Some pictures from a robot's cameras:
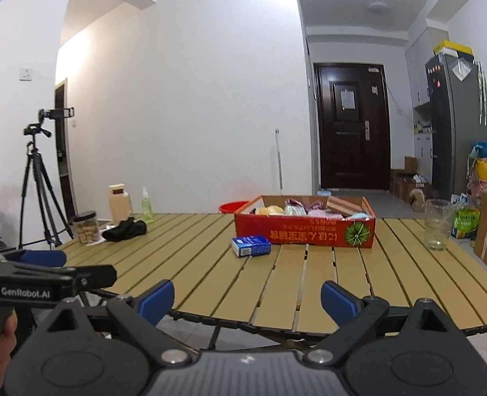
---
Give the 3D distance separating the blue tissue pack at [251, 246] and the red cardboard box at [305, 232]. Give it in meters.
0.13
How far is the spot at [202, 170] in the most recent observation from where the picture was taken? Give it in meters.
2.11
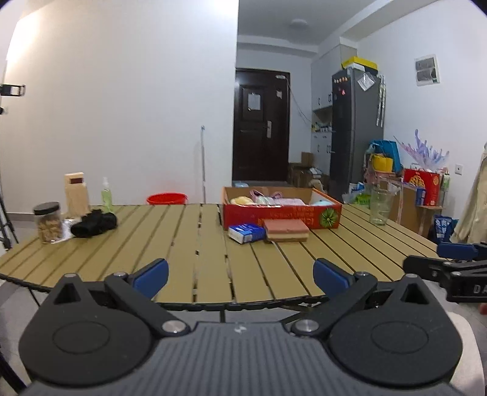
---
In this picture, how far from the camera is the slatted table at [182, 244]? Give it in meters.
0.50
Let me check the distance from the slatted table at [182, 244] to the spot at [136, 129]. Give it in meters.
1.61
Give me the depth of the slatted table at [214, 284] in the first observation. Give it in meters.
0.41
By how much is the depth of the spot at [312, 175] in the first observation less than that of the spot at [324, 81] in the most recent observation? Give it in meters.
1.52
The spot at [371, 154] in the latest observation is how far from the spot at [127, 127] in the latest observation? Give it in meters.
2.57
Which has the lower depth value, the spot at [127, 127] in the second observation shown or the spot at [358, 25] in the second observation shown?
spot at [127, 127] in the second observation shown
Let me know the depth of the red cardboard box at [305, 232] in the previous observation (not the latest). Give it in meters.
0.54
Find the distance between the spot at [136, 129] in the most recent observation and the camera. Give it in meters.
1.72
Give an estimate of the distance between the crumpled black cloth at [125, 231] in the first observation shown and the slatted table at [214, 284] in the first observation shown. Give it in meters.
0.40
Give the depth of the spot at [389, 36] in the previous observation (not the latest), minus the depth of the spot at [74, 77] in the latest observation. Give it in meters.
1.40
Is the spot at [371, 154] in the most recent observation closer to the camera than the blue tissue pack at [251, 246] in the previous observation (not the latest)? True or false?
false
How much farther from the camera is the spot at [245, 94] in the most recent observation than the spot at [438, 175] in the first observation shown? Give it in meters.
1.76
